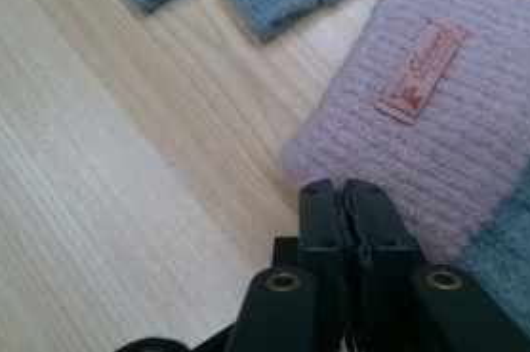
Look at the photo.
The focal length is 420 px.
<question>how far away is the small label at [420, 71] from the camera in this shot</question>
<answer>around 5.0 inches</answer>
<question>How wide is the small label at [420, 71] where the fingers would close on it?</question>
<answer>around 0.5 inches</answer>
